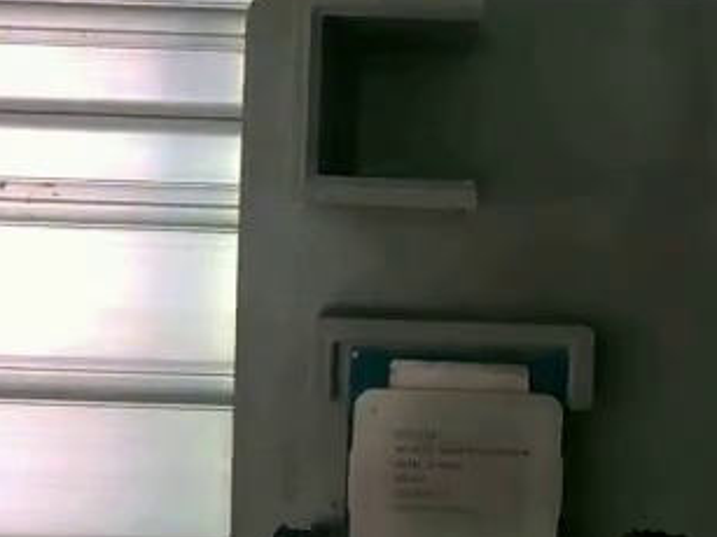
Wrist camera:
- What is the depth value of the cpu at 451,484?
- 189 millimetres
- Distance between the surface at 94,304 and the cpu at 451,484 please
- 88 millimetres
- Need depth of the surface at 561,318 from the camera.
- 199 millimetres
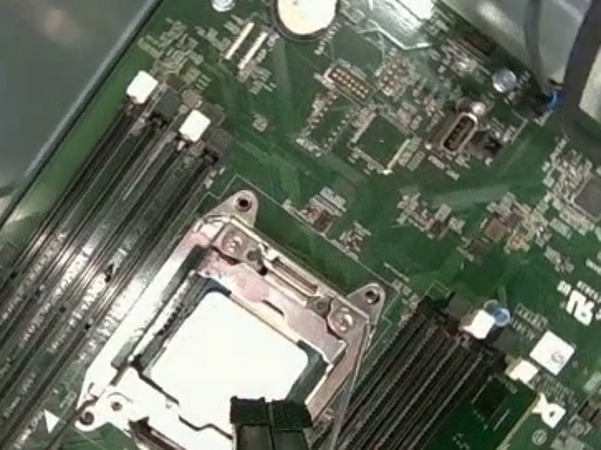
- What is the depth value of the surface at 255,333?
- 229 millimetres
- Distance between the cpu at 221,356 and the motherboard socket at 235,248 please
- 38 millimetres
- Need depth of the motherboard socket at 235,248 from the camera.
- 225 millimetres
